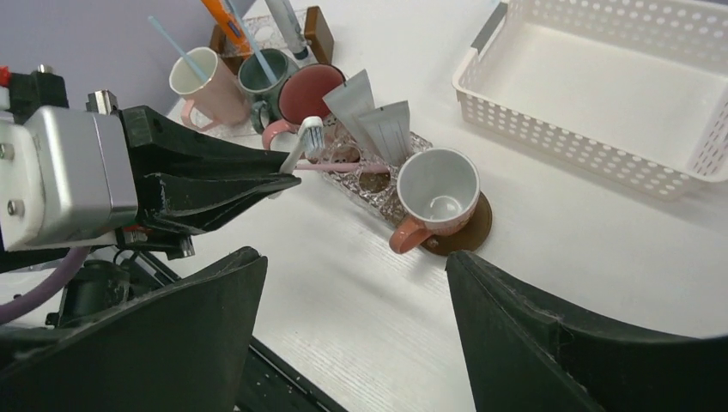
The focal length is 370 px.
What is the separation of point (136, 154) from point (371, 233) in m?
0.354

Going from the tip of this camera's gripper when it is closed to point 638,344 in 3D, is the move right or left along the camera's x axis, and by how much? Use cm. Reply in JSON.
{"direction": "right", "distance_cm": 3.8}

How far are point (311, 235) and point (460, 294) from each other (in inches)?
16.45

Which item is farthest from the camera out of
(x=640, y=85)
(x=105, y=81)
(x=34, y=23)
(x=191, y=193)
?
(x=105, y=81)

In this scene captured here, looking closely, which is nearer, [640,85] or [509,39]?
[640,85]

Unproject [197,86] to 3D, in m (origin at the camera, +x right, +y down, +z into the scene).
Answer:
(-0.256, -0.185, 0.578)

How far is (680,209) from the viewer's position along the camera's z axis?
0.420 meters

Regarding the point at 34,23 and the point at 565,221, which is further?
the point at 34,23

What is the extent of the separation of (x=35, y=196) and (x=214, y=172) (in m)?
0.110

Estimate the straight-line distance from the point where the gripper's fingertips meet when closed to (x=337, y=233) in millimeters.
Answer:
374

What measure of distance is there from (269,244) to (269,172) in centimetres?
30.0

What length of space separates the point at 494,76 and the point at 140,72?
611 mm

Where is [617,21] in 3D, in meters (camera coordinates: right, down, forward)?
(0.334, -0.237, 0.477)

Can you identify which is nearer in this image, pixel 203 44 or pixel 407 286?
pixel 407 286

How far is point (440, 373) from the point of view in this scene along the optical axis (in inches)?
16.84

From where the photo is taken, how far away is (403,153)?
405mm

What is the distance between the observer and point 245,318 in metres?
0.122

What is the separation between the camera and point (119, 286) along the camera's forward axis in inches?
17.83

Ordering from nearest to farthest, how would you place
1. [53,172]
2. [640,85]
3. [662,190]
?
[53,172], [662,190], [640,85]

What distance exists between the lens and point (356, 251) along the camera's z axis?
50.5cm

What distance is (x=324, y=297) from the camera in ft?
1.623

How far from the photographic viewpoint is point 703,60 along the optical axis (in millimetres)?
456

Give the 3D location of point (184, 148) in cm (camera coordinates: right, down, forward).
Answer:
(-9.9, -3.1, 20.6)

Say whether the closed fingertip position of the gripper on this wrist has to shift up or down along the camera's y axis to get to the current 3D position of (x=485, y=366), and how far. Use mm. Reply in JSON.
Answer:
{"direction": "down", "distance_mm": 27}

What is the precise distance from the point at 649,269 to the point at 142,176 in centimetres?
49.4

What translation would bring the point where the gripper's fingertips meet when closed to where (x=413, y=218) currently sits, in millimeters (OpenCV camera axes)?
(55, -4, 225)

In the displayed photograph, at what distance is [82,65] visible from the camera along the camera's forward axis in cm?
58.8
